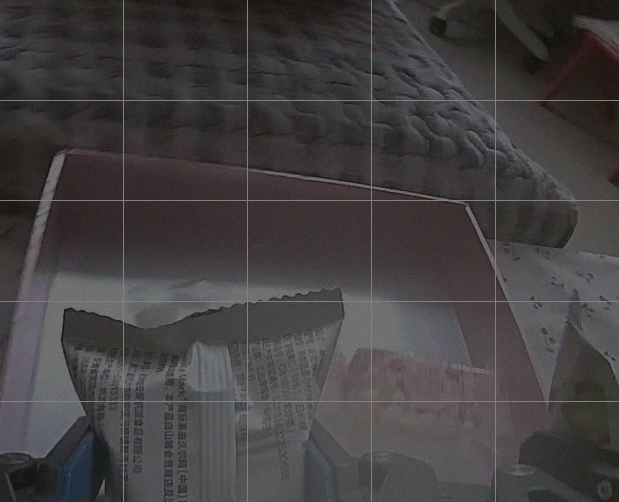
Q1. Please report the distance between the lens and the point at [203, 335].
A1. Roughly 14.5 centimetres from the viewpoint.

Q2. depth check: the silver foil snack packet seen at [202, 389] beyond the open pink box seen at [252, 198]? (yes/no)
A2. no

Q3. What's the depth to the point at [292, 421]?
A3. Approximately 13.2 centimetres.

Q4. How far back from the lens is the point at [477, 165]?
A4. 43.2 centimetres from the camera.

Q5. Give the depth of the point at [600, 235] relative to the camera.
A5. Roughly 115.6 centimetres.

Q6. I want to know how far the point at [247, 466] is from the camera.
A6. Around 12.4 centimetres.

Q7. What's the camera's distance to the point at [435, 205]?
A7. About 38.2 centimetres from the camera.

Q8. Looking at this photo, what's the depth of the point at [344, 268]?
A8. Close to 37.7 centimetres.

